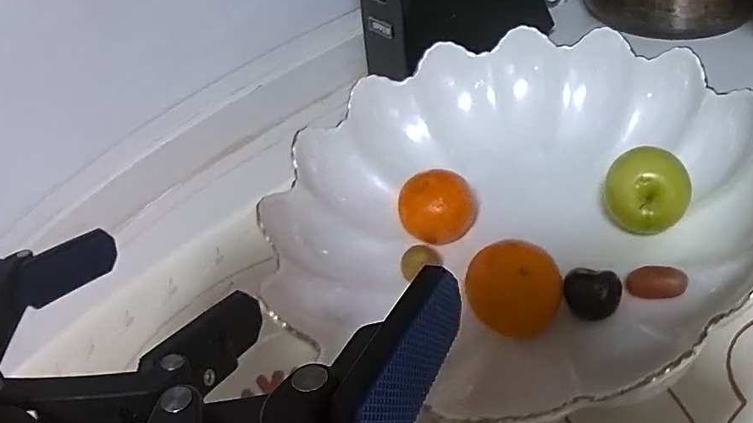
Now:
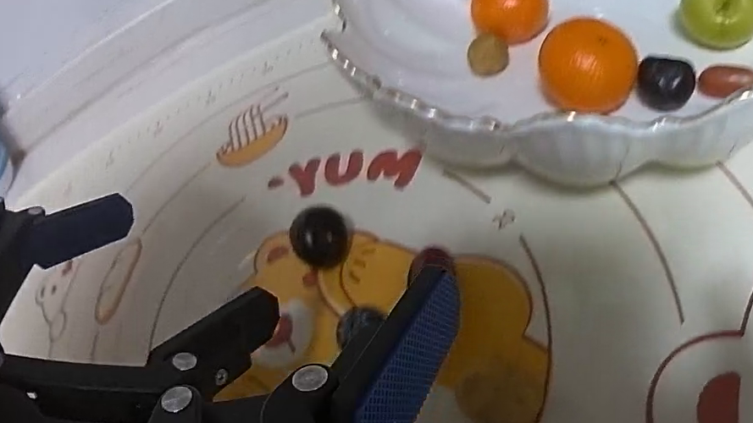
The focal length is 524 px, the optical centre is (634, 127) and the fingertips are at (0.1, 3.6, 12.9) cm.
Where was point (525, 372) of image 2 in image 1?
out of view
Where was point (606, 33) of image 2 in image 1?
[528, 261]
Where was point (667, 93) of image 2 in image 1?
[595, 304]
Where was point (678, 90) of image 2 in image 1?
[605, 301]
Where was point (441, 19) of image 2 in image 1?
[372, 213]
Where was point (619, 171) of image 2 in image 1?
[556, 406]
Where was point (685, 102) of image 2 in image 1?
[614, 310]
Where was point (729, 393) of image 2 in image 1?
out of view
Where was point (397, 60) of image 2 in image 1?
[333, 277]
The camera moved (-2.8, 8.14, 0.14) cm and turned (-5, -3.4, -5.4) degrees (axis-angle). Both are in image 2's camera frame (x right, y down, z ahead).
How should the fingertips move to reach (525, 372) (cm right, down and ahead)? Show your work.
In image 1: out of view, so can't triangulate
Estimated depth ~ 16.8 cm
Right of the camera ~ -3.9 cm
Down from the camera ~ 8.7 cm
From the fingertips = (right, down, depth) - fingertips = (-3.9, 8.7, 16.8) - (0.1, 3.6, 12.9) = (-4.0, 5.1, 3.9) cm
Would the fingertips close on that exact spot? no
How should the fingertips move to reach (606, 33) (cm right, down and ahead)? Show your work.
In image 1: (528, 261)
Lens distortion: small
With the camera's turn undone = (528, 261) rotated by (5, 3.4, 5.4) degrees = (552, 203)
Parallax in y = 203 - 33 = 170 px
Pixels from centre = 203 - 127 = 76 px
Depth = (focal length * move down - pixels from centre * move ahead) / parallax = (524 * 8.14 - 76 * 0.14) / 170 = (4265.36 - 10.64) / 170 = 4254.72 / 170 = 25.0 cm
Right of the camera = (x - centre x) * depth / focal length = (606 - 634) * 25.0 / 524 = -1.3 cm
Down from the camera = (y - centre y) * depth / focal length = (33 - 127) * 25.0 / 524 = -4.5 cm
From the fingertips = (right, down, depth) - fingertips = (-1.3, -4.5, 25.0) - (0.1, 3.6, 12.9) = (-1.4, -8.1, 12.1) cm
Would the fingertips close on that exact spot? no
